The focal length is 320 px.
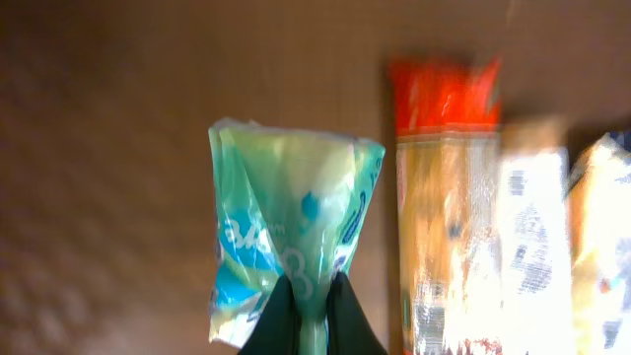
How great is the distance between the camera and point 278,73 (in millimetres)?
270

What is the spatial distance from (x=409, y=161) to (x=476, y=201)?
0.061 metres

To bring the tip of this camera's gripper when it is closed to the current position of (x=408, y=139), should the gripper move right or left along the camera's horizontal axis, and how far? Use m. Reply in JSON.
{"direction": "right", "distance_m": 0.077}

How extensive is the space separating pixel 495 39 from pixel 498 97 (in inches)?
2.09

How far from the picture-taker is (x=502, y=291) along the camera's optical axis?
0.270 meters

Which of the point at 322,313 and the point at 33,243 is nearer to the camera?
the point at 322,313

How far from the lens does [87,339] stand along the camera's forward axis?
0.255m

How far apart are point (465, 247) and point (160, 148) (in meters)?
0.259

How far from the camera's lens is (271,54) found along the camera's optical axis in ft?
0.880

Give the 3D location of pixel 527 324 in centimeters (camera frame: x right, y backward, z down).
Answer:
(18.0, -27.0, 12.5)

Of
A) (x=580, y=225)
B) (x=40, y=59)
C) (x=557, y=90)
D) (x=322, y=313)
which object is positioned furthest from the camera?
(x=557, y=90)

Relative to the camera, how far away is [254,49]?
0.873ft

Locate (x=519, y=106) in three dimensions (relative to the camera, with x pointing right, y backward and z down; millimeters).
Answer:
(193, -302, -68)

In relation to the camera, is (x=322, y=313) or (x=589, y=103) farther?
(x=589, y=103)

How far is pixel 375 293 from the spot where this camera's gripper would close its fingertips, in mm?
213

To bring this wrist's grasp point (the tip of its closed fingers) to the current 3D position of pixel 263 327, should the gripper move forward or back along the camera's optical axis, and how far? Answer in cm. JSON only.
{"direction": "back", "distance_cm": 2.9}

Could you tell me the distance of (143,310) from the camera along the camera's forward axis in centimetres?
26.1

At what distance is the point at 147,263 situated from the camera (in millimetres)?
260

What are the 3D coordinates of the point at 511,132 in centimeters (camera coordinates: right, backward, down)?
(16.3, -26.6, -3.8)

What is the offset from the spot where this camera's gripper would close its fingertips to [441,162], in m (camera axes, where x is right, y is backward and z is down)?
(0.099, -0.158, -0.046)

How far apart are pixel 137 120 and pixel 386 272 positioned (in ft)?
0.813

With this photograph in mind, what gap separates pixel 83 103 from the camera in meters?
0.249

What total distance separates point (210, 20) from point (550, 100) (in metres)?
0.321

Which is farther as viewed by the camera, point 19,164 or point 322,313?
point 19,164

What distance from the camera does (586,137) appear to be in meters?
0.313

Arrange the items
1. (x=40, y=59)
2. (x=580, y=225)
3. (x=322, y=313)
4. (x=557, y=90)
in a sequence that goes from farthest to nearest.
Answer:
(x=557, y=90) → (x=580, y=225) → (x=40, y=59) → (x=322, y=313)

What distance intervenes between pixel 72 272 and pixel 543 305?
0.384m
